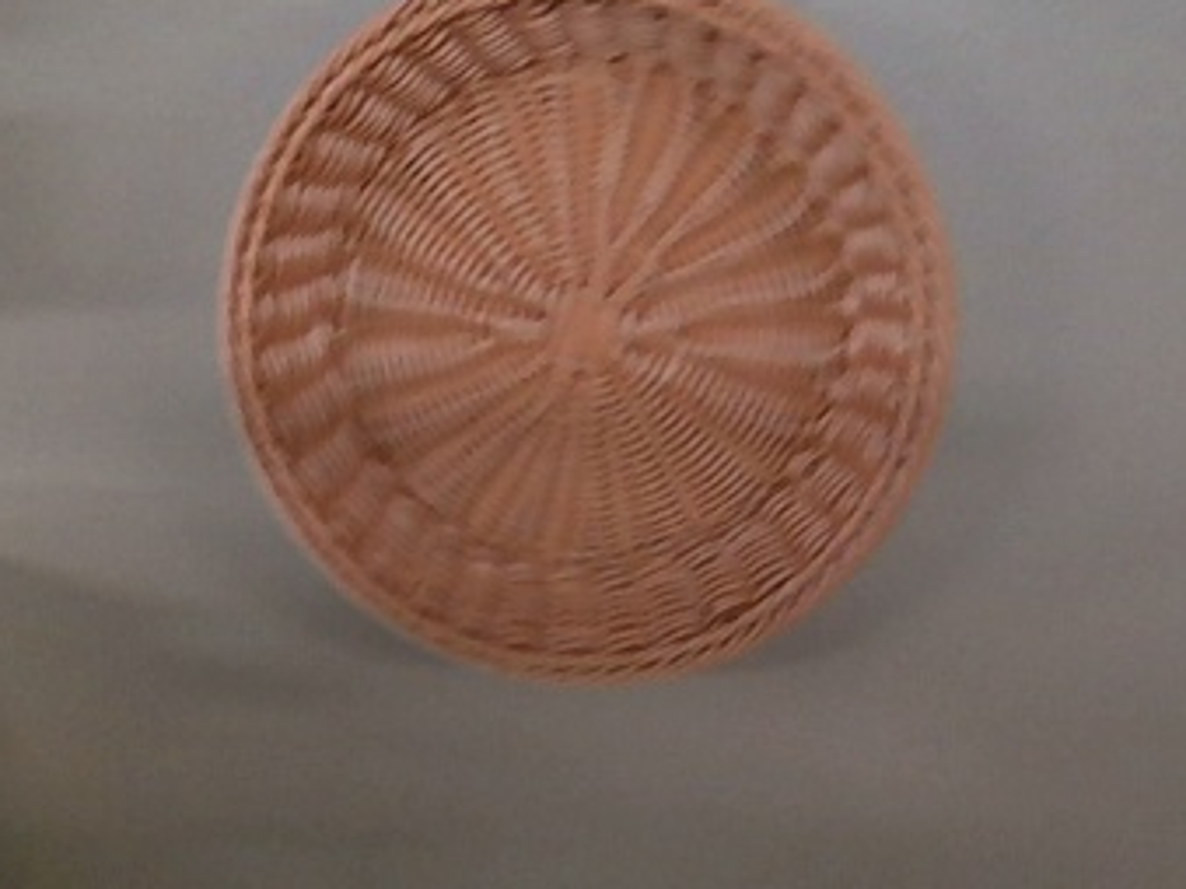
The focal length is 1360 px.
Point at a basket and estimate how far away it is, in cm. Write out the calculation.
Pixel: (589, 320)
Endpoints: (222, 316), (953, 316)
Size in pixels = 953 - 222 = 731 px
Actual size ≈ 29.2 cm
Distance from the camera = focal length * actual size / size in pixels = 1360 * 29.2 / 731 = 54.3 cm
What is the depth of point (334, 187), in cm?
55.7
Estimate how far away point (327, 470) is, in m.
0.586
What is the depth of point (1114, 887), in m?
0.667
